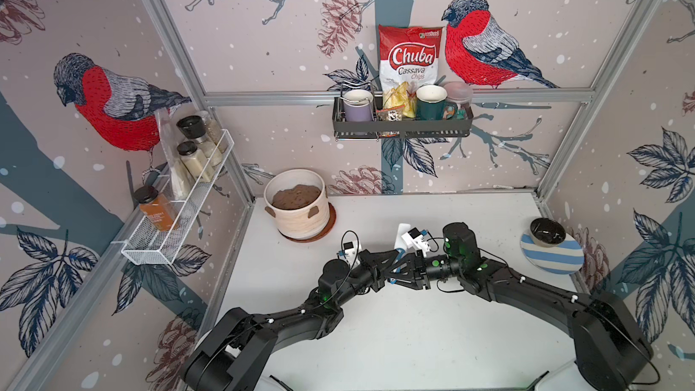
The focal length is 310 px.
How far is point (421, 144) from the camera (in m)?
1.140
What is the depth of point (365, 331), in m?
0.887
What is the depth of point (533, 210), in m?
1.197
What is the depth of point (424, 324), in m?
0.895
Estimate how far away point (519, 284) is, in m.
0.574
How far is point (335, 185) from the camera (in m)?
1.250
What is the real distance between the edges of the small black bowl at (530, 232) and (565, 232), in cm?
11.3
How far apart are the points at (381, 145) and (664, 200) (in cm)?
82.1
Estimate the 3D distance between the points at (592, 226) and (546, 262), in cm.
18.2
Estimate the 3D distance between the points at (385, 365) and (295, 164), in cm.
77.4
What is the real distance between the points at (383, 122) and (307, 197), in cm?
39.0
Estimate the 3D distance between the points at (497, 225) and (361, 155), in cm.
57.0
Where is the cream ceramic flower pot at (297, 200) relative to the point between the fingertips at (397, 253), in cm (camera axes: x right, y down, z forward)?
-33.4, -15.4, 26.1
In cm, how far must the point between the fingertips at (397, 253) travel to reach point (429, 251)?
9.0
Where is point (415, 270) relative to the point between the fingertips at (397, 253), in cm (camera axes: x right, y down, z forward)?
3.6, 2.9, -10.1
